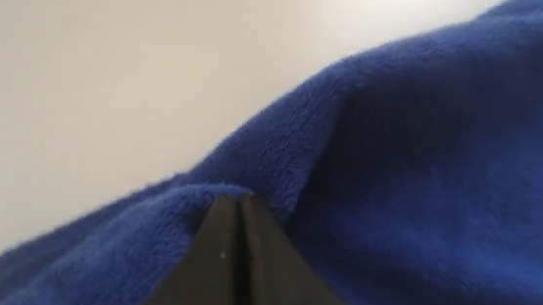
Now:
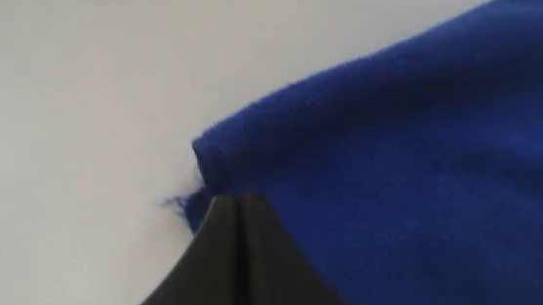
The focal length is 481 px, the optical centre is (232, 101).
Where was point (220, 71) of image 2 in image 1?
[14, 188]
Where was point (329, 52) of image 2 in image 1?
[153, 153]
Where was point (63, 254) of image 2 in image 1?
out of view
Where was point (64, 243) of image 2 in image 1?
out of view
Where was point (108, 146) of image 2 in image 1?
out of view
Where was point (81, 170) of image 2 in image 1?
out of view
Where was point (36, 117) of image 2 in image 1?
out of view
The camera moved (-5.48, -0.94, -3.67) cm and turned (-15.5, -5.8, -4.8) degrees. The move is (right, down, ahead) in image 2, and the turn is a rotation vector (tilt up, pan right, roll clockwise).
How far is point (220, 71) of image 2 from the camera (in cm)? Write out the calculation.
Match in image 1: (14, 188)
Lens distortion: small
With the camera's turn undone = (14, 188) rotated by (15.5, 5.8, 4.8) degrees = (71, 40)
Shift in x = 71 - 220 = -149 px
Pixels from centre = 71 - 232 = -161 px
Depth = (focal length × move right - pixels from centre × move ahead) / shift = (481 × (-5.48) - (-161) × (-3.67)) / (-149) = (-2635.88 - 590.87) / (-149) = -3226.75 / (-149) = 21.7 cm
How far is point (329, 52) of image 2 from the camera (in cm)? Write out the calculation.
Match in image 1: (153, 153)
Lens distortion: small
With the camera's turn undone = (153, 153) rotated by (15.5, 5.8, 4.8) degrees = (204, 17)
Shift in x = 204 - 329 = -125 px
Pixels from centre = 204 - 232 = -28 px
Depth = (focal length × move right - pixels from centre × move ahead) / shift = (481 × (-5.48) - (-28) × (-3.67)) / (-125) = (-2635.88 - 102.76) / (-125) = -2738.64 / (-125) = 21.9 cm
